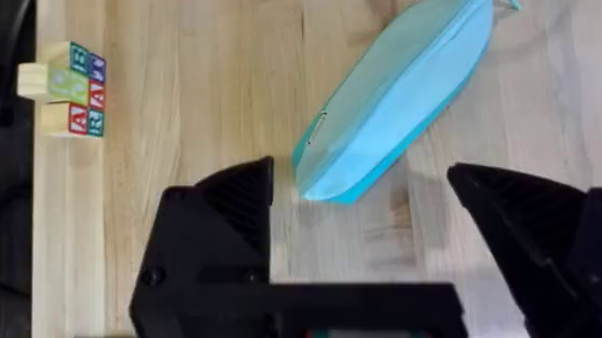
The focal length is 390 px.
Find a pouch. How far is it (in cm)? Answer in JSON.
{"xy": [397, 87], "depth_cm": 29.1}
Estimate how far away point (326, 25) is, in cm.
40.8
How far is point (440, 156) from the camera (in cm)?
37.3
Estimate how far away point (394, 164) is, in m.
0.38
